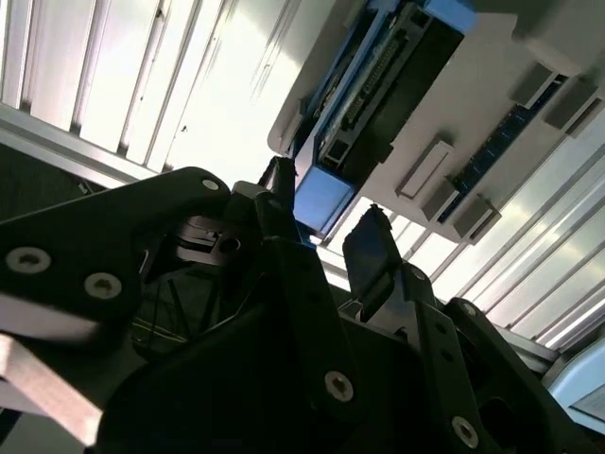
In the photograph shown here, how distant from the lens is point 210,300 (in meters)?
1.34

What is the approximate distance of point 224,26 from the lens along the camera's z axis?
0.882ft

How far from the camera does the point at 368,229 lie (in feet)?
0.47

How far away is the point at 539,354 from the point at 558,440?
44.2 centimetres

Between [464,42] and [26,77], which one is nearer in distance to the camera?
[464,42]

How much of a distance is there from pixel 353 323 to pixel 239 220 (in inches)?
1.72

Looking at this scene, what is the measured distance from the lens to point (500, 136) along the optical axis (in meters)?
0.29

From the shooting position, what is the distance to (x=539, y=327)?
41.9 centimetres

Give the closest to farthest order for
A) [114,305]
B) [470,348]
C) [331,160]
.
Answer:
[114,305] → [470,348] → [331,160]

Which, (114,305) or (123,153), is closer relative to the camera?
(114,305)

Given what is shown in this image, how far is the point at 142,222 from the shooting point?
0.08 meters

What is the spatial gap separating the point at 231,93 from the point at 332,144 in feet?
0.56

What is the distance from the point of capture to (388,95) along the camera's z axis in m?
0.14

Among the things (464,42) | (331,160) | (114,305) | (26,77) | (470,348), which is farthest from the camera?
(26,77)

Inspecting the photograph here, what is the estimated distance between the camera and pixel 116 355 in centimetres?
6.4

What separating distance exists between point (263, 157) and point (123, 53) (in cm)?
13.1

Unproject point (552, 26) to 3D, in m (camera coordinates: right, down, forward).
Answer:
(0.093, -0.073, 0.137)

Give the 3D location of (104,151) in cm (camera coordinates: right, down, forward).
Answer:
(-16.7, -6.3, 31.7)

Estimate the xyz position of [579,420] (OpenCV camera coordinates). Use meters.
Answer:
(0.341, 0.238, 0.453)

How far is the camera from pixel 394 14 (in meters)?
0.15

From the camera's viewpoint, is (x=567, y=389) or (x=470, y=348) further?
(x=567, y=389)

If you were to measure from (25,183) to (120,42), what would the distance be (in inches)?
49.13
